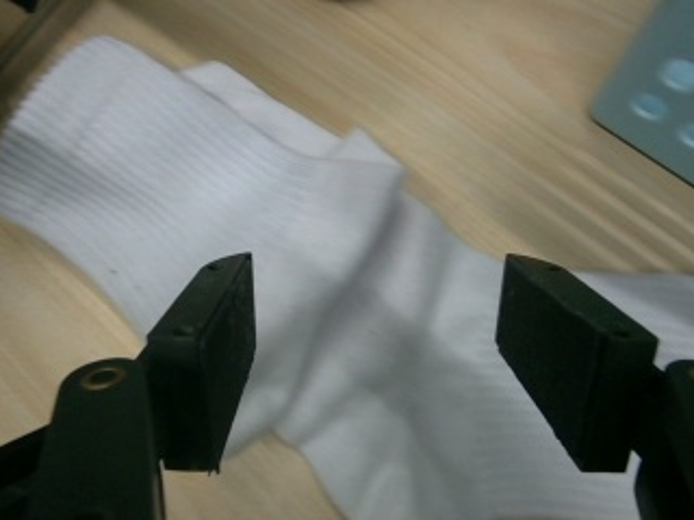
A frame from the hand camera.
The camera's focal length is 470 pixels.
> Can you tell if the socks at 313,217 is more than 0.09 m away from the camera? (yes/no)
yes
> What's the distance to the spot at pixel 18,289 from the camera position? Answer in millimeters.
about 163 mm
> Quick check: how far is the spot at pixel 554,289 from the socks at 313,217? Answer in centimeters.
about 7.7 cm
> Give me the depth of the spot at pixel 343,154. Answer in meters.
about 0.158 m
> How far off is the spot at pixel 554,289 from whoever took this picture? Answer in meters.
about 0.083 m
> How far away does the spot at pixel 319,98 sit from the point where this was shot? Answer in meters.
about 0.168 m
